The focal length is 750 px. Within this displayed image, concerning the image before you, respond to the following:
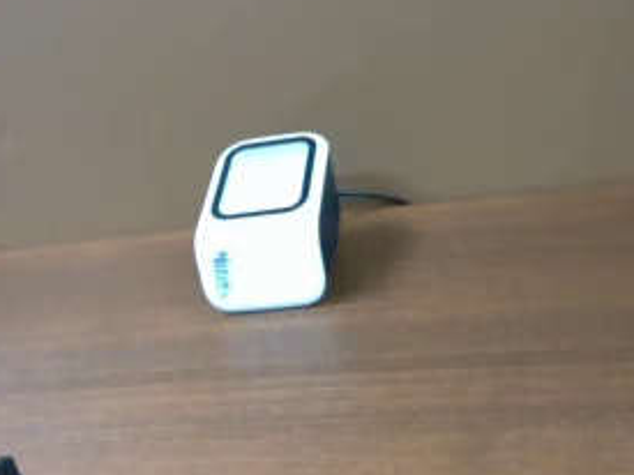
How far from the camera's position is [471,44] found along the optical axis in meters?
0.563

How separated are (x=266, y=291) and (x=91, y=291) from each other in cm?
18.0

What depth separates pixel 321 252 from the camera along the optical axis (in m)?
0.509

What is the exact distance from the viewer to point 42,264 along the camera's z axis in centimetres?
69.9

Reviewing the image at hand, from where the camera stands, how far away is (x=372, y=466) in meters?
0.368

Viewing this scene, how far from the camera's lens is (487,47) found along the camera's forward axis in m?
0.561

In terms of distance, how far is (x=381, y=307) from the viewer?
499mm

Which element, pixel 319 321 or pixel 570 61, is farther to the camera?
pixel 570 61

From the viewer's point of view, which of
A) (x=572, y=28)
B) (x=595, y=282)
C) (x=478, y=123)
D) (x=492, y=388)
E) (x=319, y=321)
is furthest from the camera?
(x=478, y=123)

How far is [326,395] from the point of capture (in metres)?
0.428

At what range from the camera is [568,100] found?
566 millimetres

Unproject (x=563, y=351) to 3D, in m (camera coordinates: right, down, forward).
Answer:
(0.140, 0.065, 0.413)

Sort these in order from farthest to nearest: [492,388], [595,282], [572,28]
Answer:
[572,28] → [595,282] → [492,388]

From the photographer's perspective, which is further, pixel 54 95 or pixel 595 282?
pixel 54 95

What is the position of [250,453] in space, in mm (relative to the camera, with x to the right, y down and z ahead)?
(-34, 114, 401)

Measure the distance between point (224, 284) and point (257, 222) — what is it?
49 mm

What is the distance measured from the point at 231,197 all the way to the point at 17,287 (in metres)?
0.243

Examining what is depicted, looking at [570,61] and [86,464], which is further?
[570,61]

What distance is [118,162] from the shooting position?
0.683m

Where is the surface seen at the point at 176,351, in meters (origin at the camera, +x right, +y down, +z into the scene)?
(-0.092, 0.076, 0.508)

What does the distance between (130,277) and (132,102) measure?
149 mm

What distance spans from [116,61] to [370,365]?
1.162ft

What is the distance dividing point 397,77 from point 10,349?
1.162 feet
